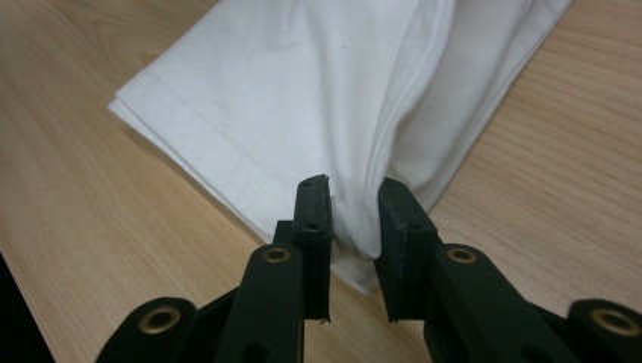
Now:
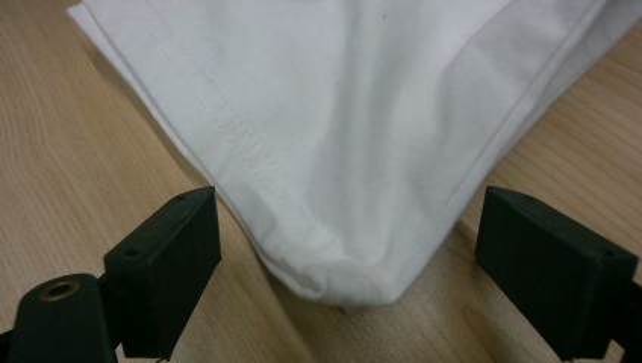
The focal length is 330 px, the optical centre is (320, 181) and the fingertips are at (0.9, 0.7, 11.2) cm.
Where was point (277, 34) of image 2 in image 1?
[266, 81]
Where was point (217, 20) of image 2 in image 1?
[217, 82]
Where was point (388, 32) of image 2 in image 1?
[350, 58]
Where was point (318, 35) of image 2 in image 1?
[299, 74]
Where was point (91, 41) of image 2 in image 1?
[128, 125]
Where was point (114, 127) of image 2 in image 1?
[158, 187]
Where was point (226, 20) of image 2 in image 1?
[224, 80]
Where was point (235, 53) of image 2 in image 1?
[237, 106]
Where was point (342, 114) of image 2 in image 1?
[331, 134]
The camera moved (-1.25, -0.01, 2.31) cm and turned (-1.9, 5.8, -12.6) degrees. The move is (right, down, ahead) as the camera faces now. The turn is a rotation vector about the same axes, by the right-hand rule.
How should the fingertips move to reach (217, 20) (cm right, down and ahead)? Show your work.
Match in image 1: (217, 82)
Lens distortion: small
Without the rotation = (217, 82) rotated by (1.9, -5.8, 12.6) degrees = (205, 41)
Disparity in y = 41 − 20 = 21 px
Pixels from centre = 41 − 181 = -140 px
Depth = (focal length × move down − pixels from centre × move ahead) / disparity = (330 × (-0.01) − (-140) × 2.31) / 21 = (-3.3 − (-323.4)) / 21 = 320.1 / 21 = 15.2 cm
Right of the camera = (x − centre x) × depth / focal length = (217 − 320) × 15.2 / 330 = -4.7 cm
Down from the camera = (y − centre y) × depth / focal length = (20 − 181) × 15.2 / 330 = -7.4 cm
Offset = (right, down, depth) − fingertips = (-4.7, -7.4, 15.2) − (0.9, 0.7, 11.2) = (-5.6, -8.1, 4.0) cm
Would the fingertips close on that exact spot? no
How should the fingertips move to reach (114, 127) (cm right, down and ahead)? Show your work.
Match in image 1: (158, 187)
Lens distortion: small
Without the rotation = (158, 187) rotated by (1.9, -5.8, 12.6) degrees = (118, 135)
Disparity in y = 135 − 127 = 8 px, too small to triangulate
Depth by eye ≈ 13.2 cm
Right of the camera = (x − centre x) × depth / focal length = (114 − 320) × 13.2 / 330 = -8.2 cm
Down from the camera = (y − centre y) × depth / focal length = (127 − 181) × 13.2 / 330 = -2.2 cm
Offset = (right, down, depth) − fingertips = (-8.2, -2.2, 13.2) − (0.9, 0.7, 11.2) = (-9.1, -2.9, 2.0) cm
Would the fingertips close on that exact spot? no
